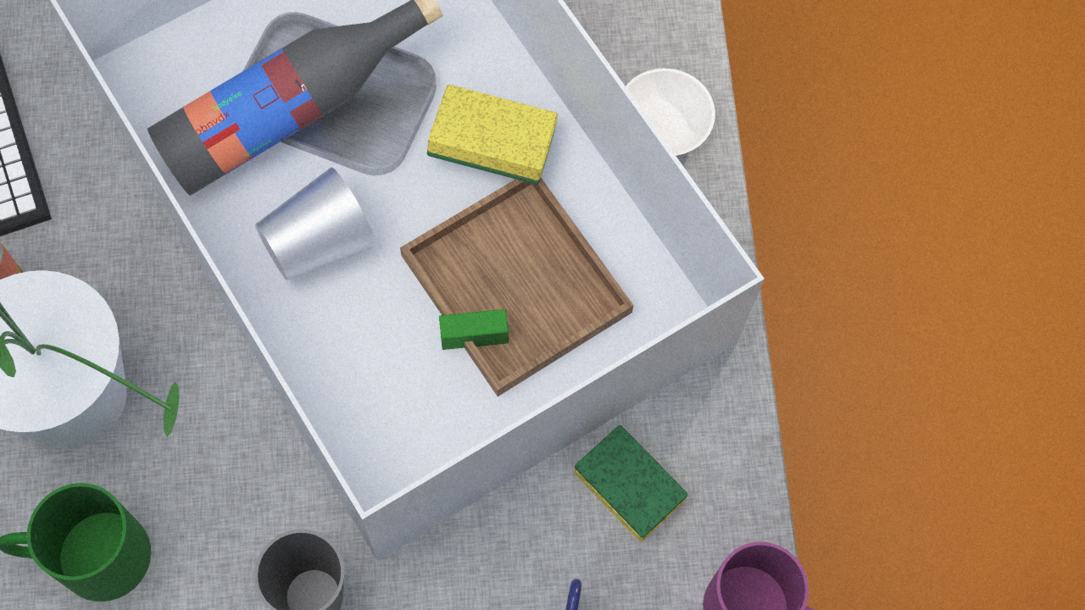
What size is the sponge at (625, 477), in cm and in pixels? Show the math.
True span ~ 9.1 cm
Edge pixels: (595, 446), (664, 518)
Apparent span = sqrt((664 - 595)**2 + (518 - 446)**2) = 100 px
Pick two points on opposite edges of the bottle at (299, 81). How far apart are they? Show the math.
True span ~ 7.4 cm
Edge pixels: (280, 49), (321, 116)
Apparent span = sqrt((321 - 280)**2 + (116 - 49)**2) = 79 px
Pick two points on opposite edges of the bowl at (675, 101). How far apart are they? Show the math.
True span ~ 9.0 cm
Edge pixels: (652, 69), (704, 140)
Apparent span = sqrt((704 - 652)**2 + (140 - 69)**2) = 88 px
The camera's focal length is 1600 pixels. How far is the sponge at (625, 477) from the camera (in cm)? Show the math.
Distance = focal length * true span / apparent span = 1600 * 9.1 / 100 = 145.6 cm
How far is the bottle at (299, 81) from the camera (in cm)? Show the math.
Distance = focal length * true span / apparent span = 1600 * 7.4 / 79 = 149.9 cm
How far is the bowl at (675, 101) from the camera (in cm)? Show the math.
Distance = focal length * true span / apparent span = 1600 * 9.0 / 88 = 163.6 cm
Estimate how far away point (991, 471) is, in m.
2.25
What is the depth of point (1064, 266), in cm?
236.8
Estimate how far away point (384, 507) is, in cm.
130.9
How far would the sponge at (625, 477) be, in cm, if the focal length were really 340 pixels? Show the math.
Distance = focal length * true span / apparent span = 340 * 9.1 / 100 = 30.9 cm
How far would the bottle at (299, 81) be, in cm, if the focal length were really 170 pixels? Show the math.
Distance = focal length * true span / apparent span = 170 * 7.4 / 79 = 15.9 cm
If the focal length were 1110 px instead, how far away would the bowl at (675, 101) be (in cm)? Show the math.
Distance = focal length * true span / apparent span = 1110 * 9.0 / 88 = 113.5 cm
